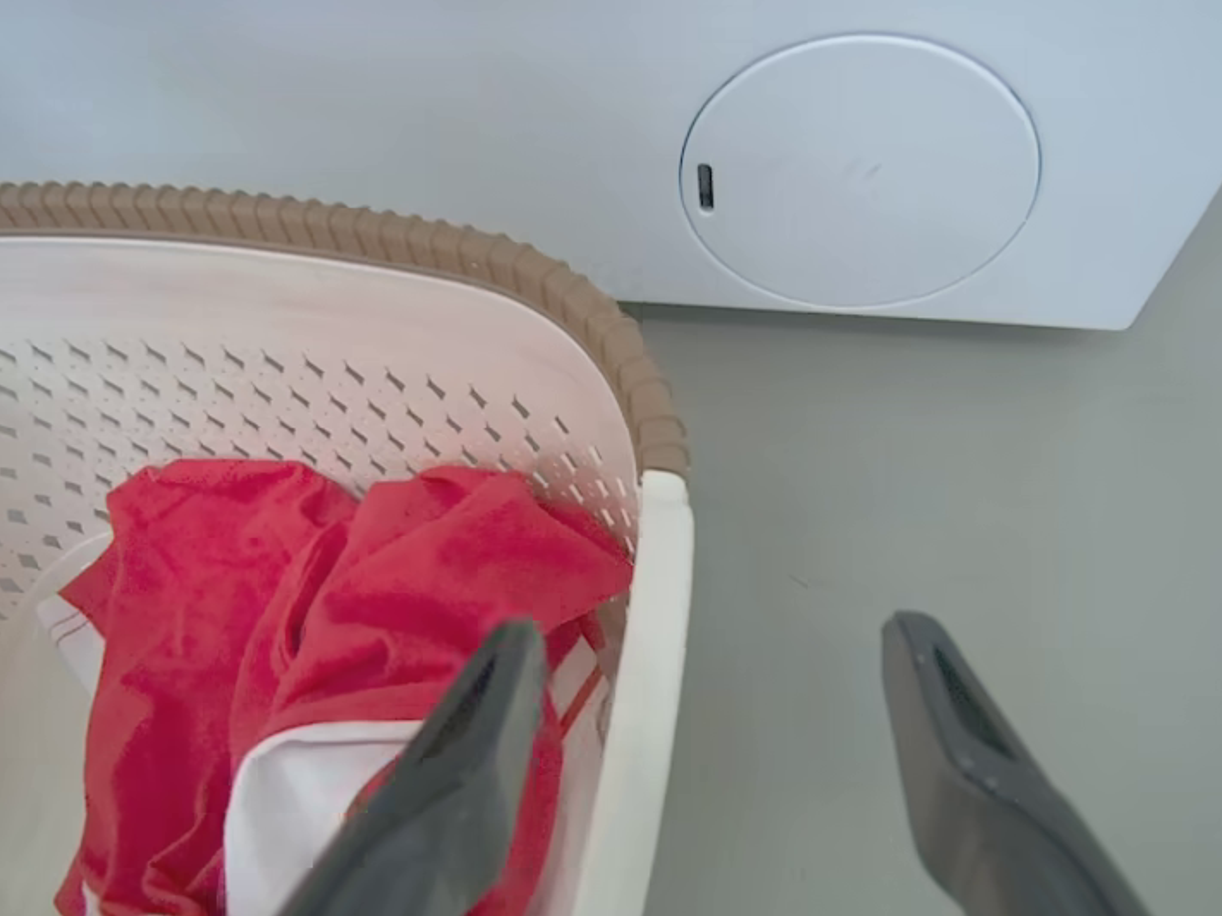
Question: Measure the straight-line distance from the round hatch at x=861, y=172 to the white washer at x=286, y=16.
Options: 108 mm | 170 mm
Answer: 170 mm

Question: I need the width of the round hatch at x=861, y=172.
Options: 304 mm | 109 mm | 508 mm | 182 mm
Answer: 109 mm

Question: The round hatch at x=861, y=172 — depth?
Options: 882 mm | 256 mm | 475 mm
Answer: 256 mm

